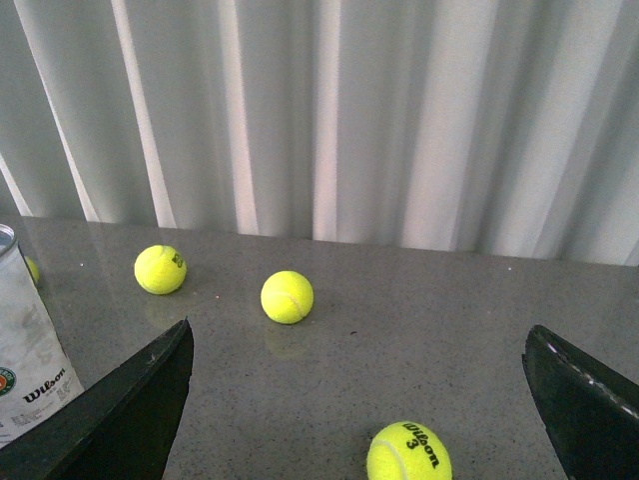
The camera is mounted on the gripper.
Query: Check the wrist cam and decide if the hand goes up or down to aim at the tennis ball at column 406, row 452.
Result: Down
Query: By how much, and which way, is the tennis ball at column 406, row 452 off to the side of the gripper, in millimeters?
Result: 58 mm to the right
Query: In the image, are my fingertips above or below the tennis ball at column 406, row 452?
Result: Above
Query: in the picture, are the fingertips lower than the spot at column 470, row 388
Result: No
